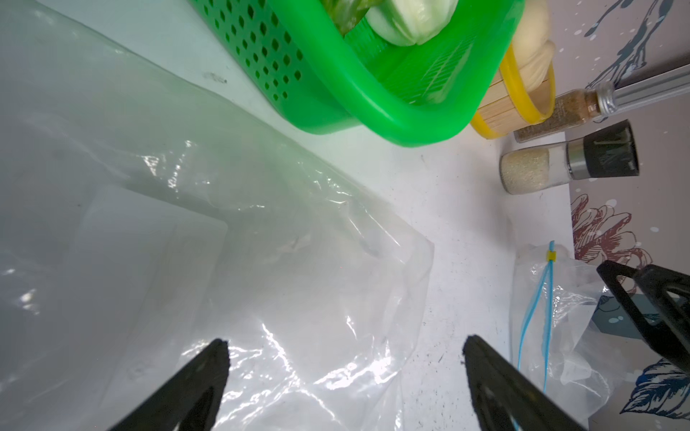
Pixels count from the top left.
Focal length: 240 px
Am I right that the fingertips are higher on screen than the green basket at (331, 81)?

no

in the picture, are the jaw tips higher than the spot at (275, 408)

yes

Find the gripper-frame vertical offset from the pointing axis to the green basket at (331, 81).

up by 8.8 cm

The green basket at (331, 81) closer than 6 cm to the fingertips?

no

